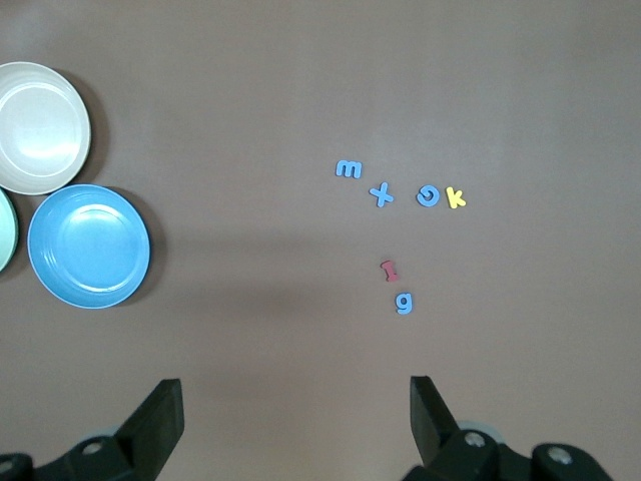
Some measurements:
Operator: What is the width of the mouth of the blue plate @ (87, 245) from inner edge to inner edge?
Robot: 185 millimeters
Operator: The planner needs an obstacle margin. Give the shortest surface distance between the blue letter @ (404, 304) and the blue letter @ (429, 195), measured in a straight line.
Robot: 137 millimeters
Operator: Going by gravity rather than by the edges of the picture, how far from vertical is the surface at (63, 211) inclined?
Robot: 68 degrees
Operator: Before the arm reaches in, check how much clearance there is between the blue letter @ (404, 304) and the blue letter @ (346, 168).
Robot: 191 millimeters
